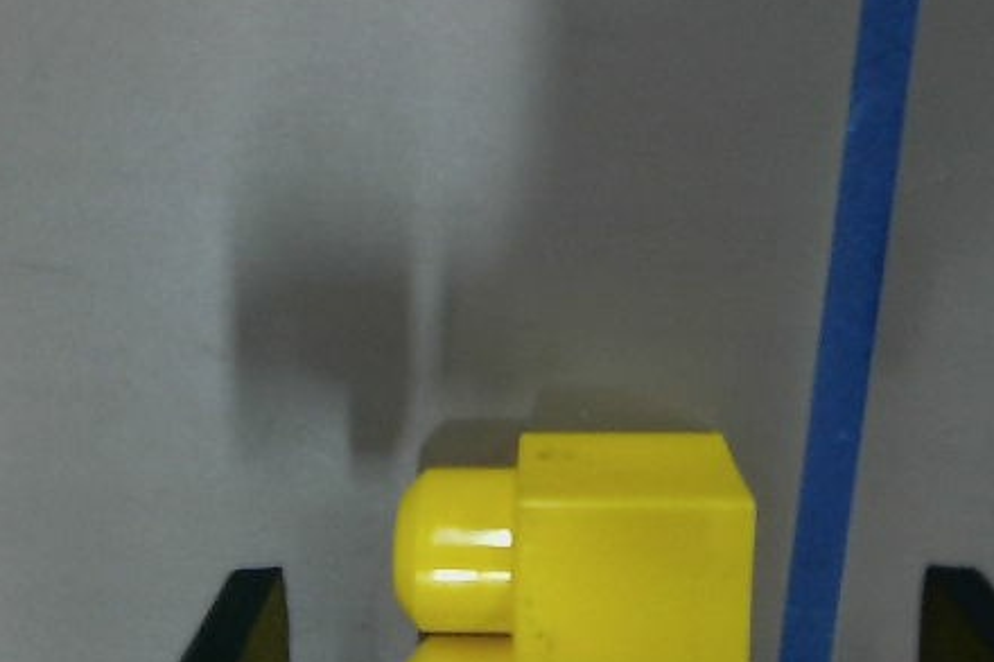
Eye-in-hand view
Question: Do you know how far the fingertips are from the yellow block at (606, 552)? Reply in plain English.
Answer: The straight-line distance between the gripper tips and the yellow block at (606, 552) is 0.6 centimetres.

